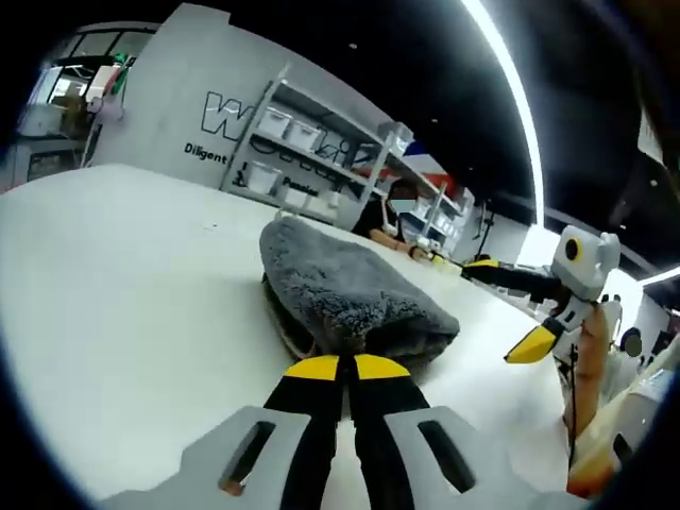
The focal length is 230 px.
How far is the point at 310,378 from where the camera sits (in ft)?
0.266

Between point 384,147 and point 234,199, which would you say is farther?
point 384,147

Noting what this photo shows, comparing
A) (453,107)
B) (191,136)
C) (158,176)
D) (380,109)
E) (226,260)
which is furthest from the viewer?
(380,109)

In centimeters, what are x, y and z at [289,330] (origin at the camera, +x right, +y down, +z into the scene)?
(-4.4, 6.1, 17.1)

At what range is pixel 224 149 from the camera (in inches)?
79.90

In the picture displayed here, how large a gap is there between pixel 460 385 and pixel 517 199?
17.517 ft

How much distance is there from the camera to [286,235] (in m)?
0.201

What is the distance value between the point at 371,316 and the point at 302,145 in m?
2.184

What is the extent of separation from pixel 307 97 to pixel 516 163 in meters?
3.330

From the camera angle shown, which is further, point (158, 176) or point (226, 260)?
point (158, 176)

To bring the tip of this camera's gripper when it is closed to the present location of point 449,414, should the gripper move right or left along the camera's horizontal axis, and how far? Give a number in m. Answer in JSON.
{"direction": "right", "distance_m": 0.037}

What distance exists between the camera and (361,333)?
11.1 centimetres

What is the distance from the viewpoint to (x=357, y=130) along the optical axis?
2.292 m

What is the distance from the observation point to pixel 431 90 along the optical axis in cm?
213.3

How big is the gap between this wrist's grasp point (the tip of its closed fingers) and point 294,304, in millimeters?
36

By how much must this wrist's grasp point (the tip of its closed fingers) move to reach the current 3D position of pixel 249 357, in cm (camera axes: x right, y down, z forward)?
(-6.2, 1.9, 0.8)

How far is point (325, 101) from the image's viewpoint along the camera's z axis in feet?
7.997

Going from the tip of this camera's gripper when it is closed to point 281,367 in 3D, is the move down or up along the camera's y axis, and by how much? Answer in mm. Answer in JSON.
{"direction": "down", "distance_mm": 26}

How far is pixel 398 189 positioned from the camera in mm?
1575

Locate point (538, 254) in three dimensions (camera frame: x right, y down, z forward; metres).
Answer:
(4.544, -0.023, 3.849)

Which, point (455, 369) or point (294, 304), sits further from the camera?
point (455, 369)

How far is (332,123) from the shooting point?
95.26 inches

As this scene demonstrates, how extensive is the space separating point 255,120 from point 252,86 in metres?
0.863

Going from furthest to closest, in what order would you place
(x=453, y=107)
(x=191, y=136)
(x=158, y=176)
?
1. (x=453, y=107)
2. (x=191, y=136)
3. (x=158, y=176)

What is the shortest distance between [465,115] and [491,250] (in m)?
3.739

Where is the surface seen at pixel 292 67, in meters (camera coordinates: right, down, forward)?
(-0.635, -2.299, 1.993)

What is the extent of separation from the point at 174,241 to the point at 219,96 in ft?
8.312
